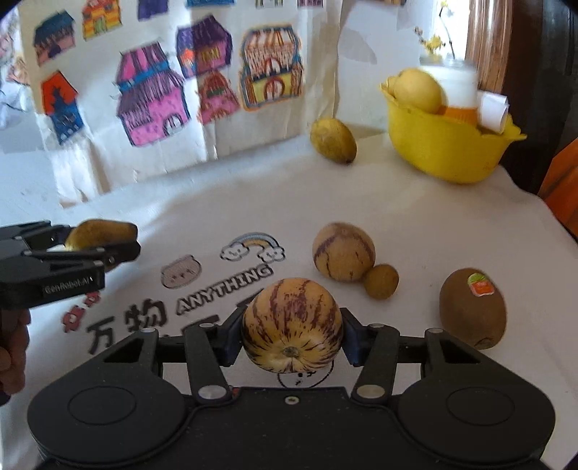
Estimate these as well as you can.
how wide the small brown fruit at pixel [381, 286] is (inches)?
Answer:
~1.1 inches
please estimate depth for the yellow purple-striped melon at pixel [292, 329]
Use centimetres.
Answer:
~10.8 centimetres
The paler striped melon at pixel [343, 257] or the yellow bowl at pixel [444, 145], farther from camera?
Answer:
The yellow bowl
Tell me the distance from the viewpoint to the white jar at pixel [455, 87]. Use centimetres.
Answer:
~23.7 centimetres
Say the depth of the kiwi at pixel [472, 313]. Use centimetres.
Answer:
~15.0 centimetres
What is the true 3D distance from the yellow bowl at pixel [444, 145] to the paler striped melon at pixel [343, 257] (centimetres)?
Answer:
~19.9 centimetres
